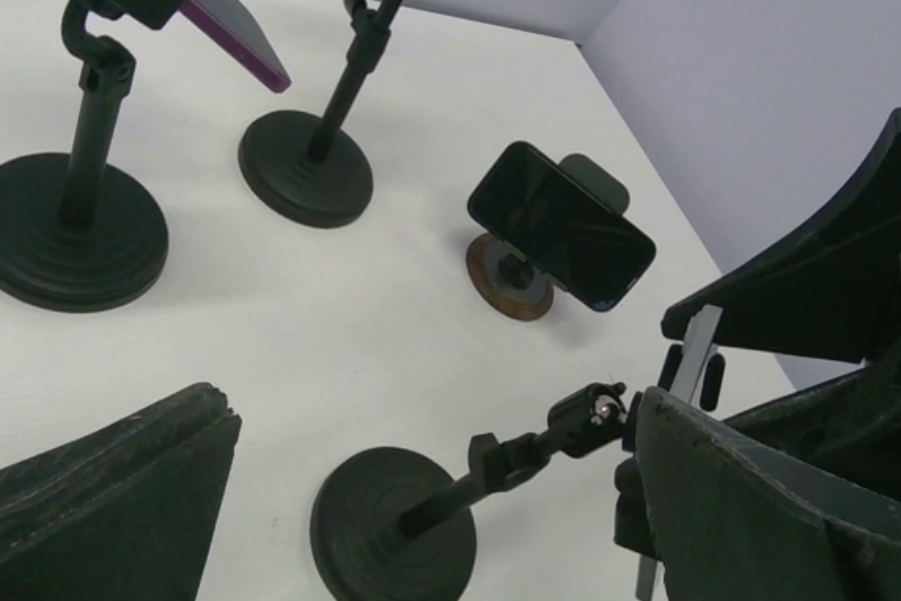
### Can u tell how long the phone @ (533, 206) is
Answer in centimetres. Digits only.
14.9

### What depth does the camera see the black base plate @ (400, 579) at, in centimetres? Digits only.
41.3

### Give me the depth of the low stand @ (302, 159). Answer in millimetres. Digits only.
542

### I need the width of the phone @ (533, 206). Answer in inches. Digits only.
2.8

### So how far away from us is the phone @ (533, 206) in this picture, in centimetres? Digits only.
54.8

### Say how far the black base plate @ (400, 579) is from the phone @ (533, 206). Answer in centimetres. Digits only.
29.9

